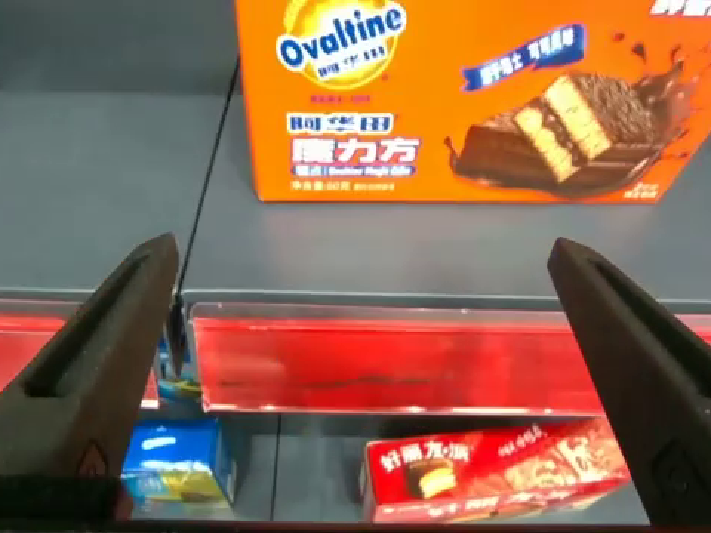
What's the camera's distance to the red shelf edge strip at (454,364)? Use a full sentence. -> The red shelf edge strip at (454,364) lies at roughly 0.188 m from the camera.
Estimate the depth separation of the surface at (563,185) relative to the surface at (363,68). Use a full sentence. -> The surface at (563,185) is more remote from the camera than the surface at (363,68) by 0.044 m.
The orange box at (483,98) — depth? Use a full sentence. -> Looking through the camera, the orange box at (483,98) is about 0.175 m away.
